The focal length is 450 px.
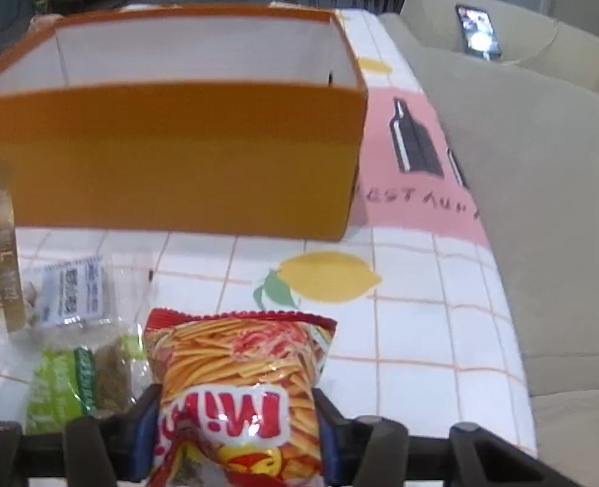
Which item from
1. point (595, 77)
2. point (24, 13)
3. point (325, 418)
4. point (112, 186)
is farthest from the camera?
point (24, 13)

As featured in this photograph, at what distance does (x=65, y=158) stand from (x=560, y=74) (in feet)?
3.107

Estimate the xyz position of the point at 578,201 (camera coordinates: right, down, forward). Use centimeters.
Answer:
(29.8, -5.2, 41.2)

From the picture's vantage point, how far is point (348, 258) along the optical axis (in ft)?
1.010

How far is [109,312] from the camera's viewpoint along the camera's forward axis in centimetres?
23.8

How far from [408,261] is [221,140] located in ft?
0.493

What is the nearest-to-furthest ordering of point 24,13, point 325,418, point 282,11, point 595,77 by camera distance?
point 325,418, point 282,11, point 595,77, point 24,13

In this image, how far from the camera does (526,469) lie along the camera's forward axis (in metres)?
0.069

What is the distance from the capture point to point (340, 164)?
274 millimetres

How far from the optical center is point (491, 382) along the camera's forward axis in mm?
240

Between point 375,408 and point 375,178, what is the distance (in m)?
0.217

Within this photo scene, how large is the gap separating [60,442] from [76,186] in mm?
242

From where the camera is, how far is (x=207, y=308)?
0.265m

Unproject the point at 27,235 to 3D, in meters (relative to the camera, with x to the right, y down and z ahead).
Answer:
(-0.206, -0.011, 0.300)

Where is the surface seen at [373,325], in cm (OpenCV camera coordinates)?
(4.5, 4.8, 26.6)

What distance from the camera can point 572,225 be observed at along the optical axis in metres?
0.382

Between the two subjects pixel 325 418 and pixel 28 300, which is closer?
pixel 325 418

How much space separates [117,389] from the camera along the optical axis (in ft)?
0.614

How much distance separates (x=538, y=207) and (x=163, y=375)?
39.3 centimetres

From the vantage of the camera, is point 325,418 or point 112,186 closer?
point 325,418

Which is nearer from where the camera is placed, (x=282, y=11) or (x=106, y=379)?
(x=106, y=379)

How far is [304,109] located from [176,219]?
0.389ft

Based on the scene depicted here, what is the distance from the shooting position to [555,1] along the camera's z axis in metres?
1.928
